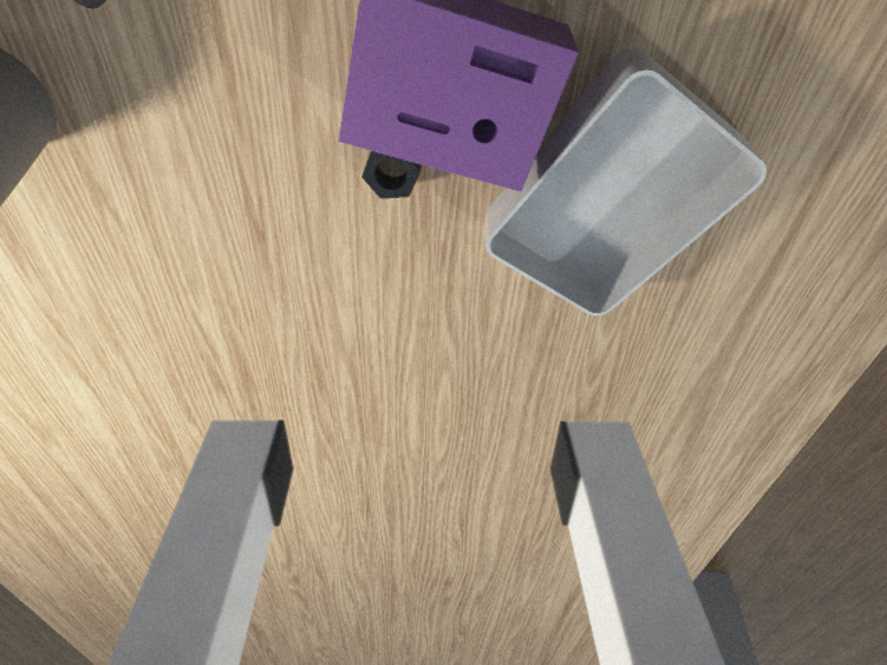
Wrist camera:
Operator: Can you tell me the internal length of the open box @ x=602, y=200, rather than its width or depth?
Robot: 13.4 centimeters
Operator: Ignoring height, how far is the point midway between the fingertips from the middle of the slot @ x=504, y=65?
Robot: 2.6 centimeters
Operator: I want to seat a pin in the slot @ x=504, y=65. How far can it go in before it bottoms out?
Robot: 0.8 centimeters
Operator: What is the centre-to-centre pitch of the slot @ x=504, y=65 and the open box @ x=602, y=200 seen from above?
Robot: 11.4 centimeters
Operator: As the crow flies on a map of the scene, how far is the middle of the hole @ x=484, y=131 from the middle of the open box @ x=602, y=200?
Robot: 9.8 centimeters
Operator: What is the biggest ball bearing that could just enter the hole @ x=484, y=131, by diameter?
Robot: 1.3 centimeters
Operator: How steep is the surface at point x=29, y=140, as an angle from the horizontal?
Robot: 81 degrees
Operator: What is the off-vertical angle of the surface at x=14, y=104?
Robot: 9 degrees
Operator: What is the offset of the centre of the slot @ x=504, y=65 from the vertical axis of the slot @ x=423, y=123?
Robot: 5.0 centimeters
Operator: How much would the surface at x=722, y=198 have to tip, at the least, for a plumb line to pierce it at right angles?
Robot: 90 degrees
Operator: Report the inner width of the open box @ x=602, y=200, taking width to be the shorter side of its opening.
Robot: 10.0 centimeters
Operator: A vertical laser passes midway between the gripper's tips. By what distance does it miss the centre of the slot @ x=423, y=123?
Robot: 2.5 centimeters
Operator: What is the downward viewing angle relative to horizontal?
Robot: 47 degrees
